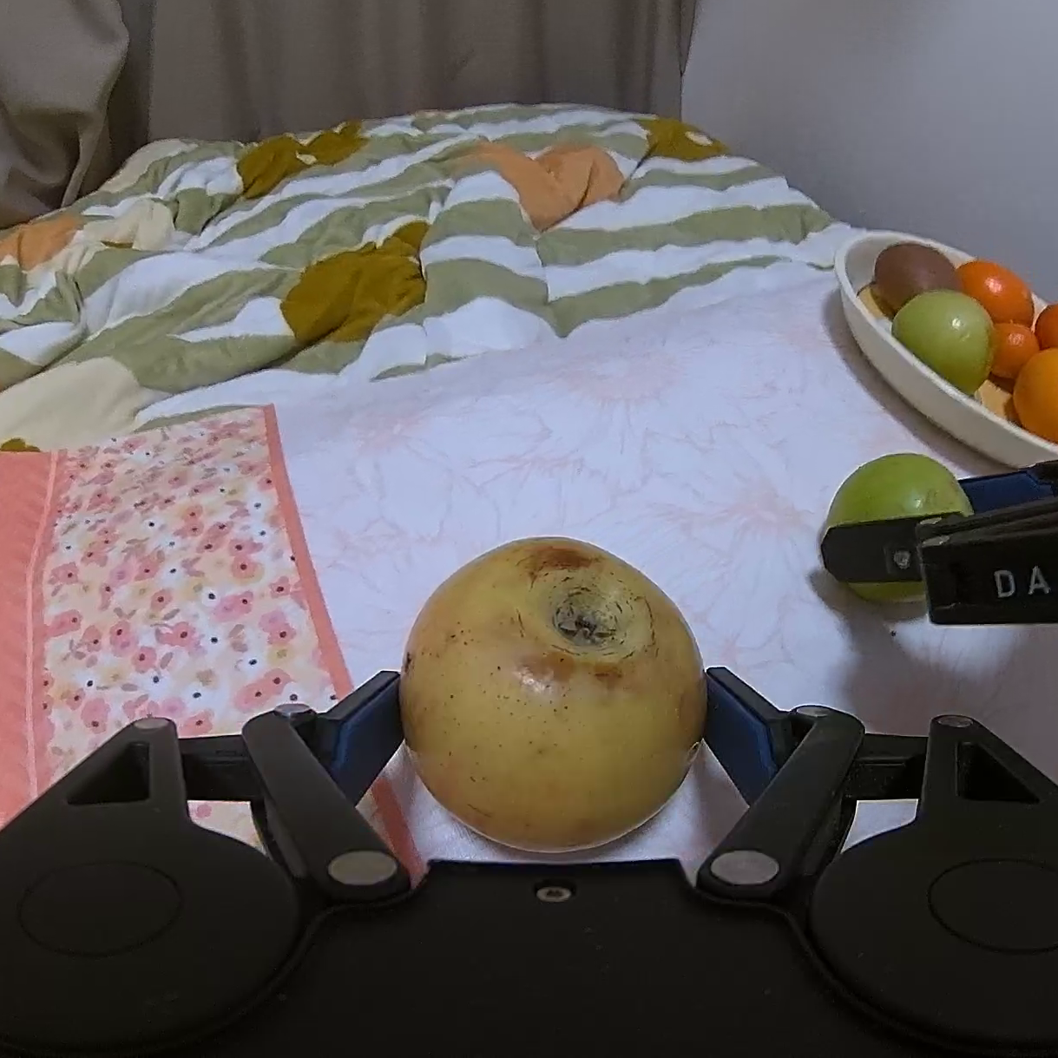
**Question:** To get the white bowl @ (908, 374) out of the picture by the longest sideways route, do I slide it right or left?
**Answer:** Left

**Question:** Suppose the picture is shown in a mirror. Does the green apple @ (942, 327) then appear on the right?
**Answer:** No

**Question:** Suppose scene points in front of the lens get negative z values. Which object's z is the maximum of the two, the large yellow fruit @ (551, 683) or the green apple?
**Answer:** The large yellow fruit

**Question:** Is it true that the large yellow fruit @ (551, 683) is closer to the camera than the green apple?
**Answer:** Yes

**Question:** If a gradient fades the image to black at its bottom edge, which of the large yellow fruit @ (551, 683) or the green apple would be dimmed more?
**Answer:** The large yellow fruit

**Question:** If you rotated the image a full 360 degrees, which side of the large yellow fruit @ (551, 683) would the green apple be on, right or left?
**Answer:** Right

